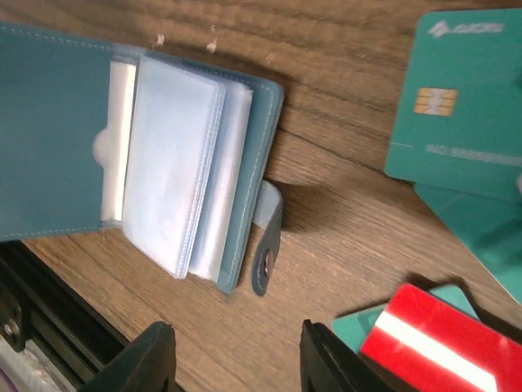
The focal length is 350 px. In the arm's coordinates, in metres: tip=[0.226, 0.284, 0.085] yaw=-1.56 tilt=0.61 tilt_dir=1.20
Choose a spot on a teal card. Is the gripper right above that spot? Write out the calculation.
Teal card: at (456, 134)
Where the gripper would land: (326, 265)
Error right in the image: about 0.043 m
Error up in the image: about 0.055 m
Image right, in the arm's axes = (cos(yaw), sin(yaw)) = (cos(-1.56), sin(-1.56)) = (0.011, -1.000)
Image up, in the arm's axes = (-sin(yaw), cos(yaw)) = (1.000, 0.011)
Move = error right * image right + error up * image up = 0.043 * (0.011, -1.000) + 0.055 * (1.000, 0.011) = (0.055, -0.042) m
Goal = tip + move = (0.226, 0.284) + (0.055, -0.042) = (0.281, 0.242) m
Distance to move = sqrt(0.055^2 + (-0.042)^2) = 0.069 m
Lined up (within 0.02 m)? 0.069 >= 0.02, so no
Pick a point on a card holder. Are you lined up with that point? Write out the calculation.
Card holder: at (99, 134)
Where the gripper would land: (326, 265)
Error right in the image: about -0.116 m
Error up in the image: about 0.055 m
Image right, in the arm's axes = (cos(yaw), sin(yaw)) = (cos(-1.56), sin(-1.56)) = (0.011, -1.000)
Image up, in the arm's axes = (-sin(yaw), cos(yaw)) = (1.000, 0.011)
Move = error right * image right + error up * image up = -0.116 * (0.011, -1.000) + 0.055 * (1.000, 0.011) = (0.054, 0.117) m
Goal = tip + move = (0.226, 0.284) + (0.054, 0.117) = (0.280, 0.401) m
Distance to move = sqrt(0.054^2 + 0.117^2) = 0.129 m
Lined up (within 0.02 m)? 0.129 >= 0.02, so no
